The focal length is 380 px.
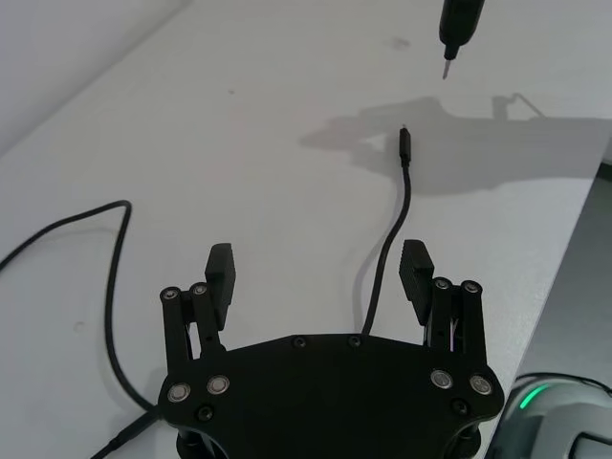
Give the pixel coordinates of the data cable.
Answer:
(386, 240)

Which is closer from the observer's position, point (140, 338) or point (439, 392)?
point (439, 392)

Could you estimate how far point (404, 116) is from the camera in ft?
1.29

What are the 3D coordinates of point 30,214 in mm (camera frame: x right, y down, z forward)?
(-254, -8, 341)

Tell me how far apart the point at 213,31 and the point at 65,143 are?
0.27 meters

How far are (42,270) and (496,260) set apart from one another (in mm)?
357

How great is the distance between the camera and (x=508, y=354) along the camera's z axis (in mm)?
232

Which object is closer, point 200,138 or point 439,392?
point 439,392

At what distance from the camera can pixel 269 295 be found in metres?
0.28

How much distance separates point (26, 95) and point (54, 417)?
0.36 m

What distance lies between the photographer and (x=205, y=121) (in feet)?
1.35

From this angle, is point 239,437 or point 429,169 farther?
point 429,169

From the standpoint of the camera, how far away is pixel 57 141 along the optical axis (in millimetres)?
397

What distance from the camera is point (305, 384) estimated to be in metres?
0.10

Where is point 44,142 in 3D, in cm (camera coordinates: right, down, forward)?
(-28.0, -8.7, 39.7)

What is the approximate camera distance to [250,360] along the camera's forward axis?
0.11 m

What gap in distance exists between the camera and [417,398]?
0.10 metres

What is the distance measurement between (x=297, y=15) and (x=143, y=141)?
31.7 cm
